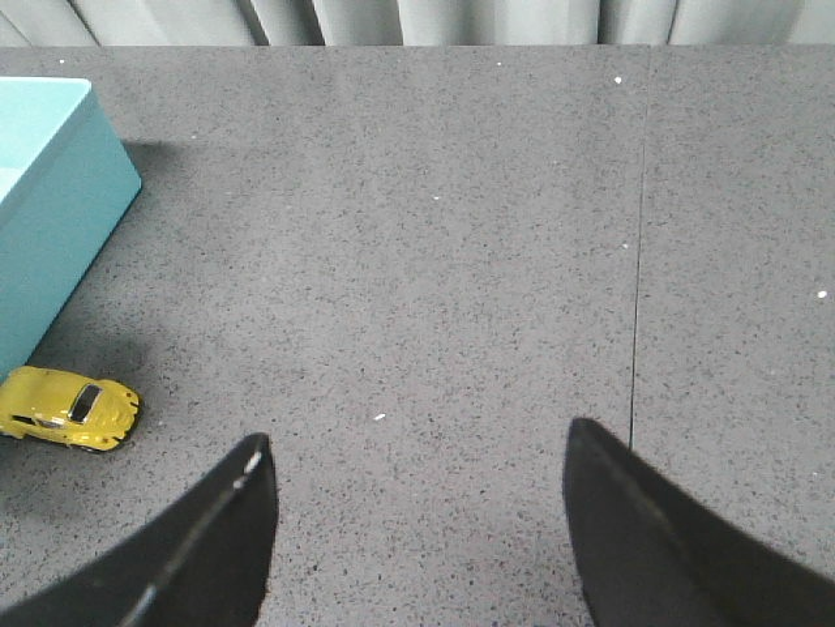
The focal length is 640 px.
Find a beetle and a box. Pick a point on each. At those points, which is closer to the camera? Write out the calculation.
Beetle: pixel (69, 409), depth ≈ 40.6 cm
Box: pixel (52, 222), depth ≈ 47.6 cm
Compare the depths: 40.6 < 47.6
Answer: beetle
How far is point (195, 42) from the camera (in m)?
0.70
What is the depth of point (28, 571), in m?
0.39
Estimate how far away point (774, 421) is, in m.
0.37
